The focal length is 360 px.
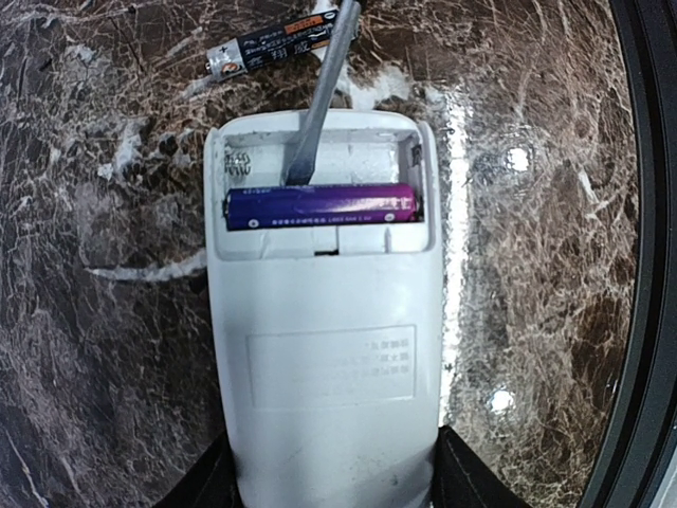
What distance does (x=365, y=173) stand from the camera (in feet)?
0.282

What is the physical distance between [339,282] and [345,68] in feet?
0.196

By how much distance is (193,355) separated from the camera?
0.097 m

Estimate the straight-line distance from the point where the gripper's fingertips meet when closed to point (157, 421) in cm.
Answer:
5.8

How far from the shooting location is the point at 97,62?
9.2 cm

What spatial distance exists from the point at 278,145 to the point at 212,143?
0.053ft

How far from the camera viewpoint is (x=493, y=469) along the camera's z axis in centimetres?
9.8

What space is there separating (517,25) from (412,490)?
142 mm

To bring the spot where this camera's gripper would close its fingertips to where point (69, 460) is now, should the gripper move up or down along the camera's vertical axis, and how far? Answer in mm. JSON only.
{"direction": "down", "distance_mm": 26}

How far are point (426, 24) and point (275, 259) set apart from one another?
0.082 meters

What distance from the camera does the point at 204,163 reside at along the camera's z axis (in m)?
0.080

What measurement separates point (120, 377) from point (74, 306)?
0.090ft

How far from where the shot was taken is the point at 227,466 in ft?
0.256

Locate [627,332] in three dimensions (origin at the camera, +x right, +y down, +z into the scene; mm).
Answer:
(105, 27, 95)

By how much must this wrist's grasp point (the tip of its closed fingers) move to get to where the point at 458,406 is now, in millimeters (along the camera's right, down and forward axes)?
(36, -9, 5)

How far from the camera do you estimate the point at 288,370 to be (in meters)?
0.077

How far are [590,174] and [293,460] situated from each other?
120mm

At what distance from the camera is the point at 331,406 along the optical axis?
0.255ft

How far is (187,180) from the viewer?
94mm

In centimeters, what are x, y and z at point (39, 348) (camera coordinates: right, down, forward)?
(-10.3, 3.3, 9.8)

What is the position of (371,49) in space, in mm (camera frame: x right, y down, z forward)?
(12, -59, 92)

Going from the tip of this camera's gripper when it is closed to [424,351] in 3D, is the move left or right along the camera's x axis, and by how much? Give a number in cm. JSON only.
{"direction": "right", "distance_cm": 1.9}
